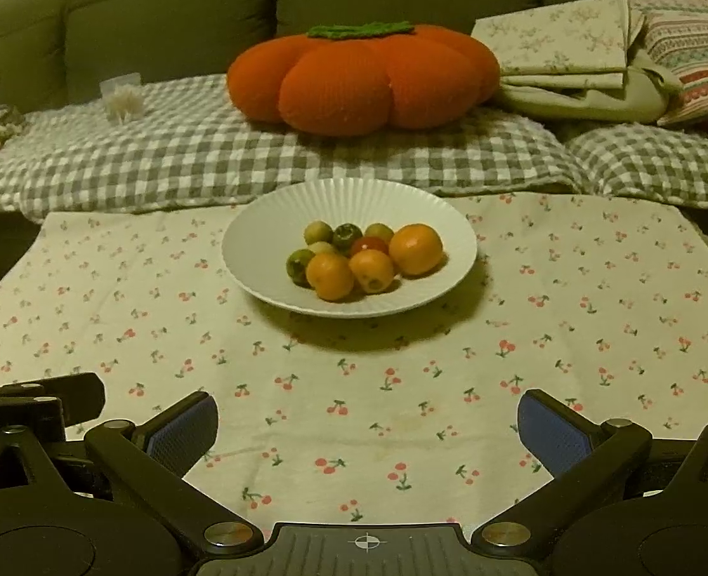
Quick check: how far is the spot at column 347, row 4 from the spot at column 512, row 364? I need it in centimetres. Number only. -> 87.2
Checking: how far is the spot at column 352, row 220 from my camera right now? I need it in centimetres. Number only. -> 45.2
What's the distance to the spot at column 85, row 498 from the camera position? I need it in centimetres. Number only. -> 5.9
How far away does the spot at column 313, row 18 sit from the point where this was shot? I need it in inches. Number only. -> 35.5
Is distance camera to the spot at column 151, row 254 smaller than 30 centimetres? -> No.
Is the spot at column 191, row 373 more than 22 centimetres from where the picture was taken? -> Yes.
